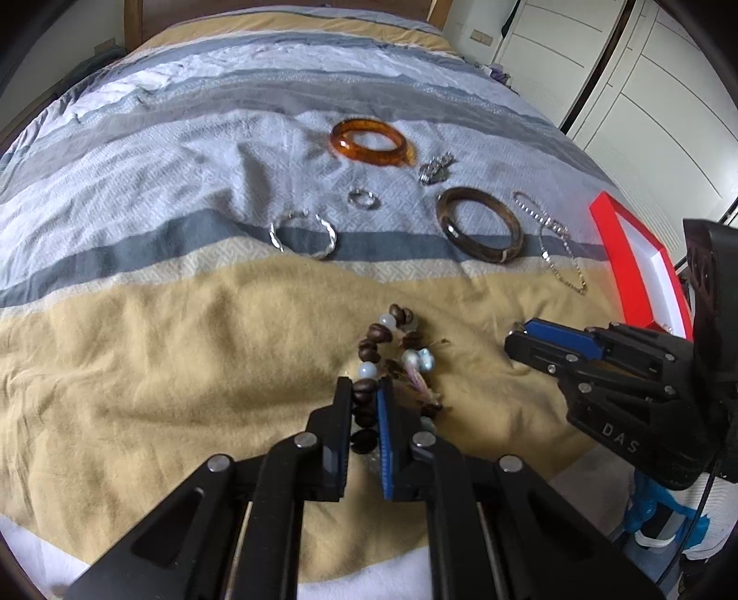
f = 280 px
Need the farther of the surface at (448, 226) and the surface at (330, 319) from the camera.
=> The surface at (448, 226).
Could you check if the surface at (457, 279) is closer to the camera than 8 cm? (Y/N)
=> N.
In terms of depth, which comes first from the camera: the surface at (353, 500) or the surface at (443, 268)?
=> The surface at (353, 500).
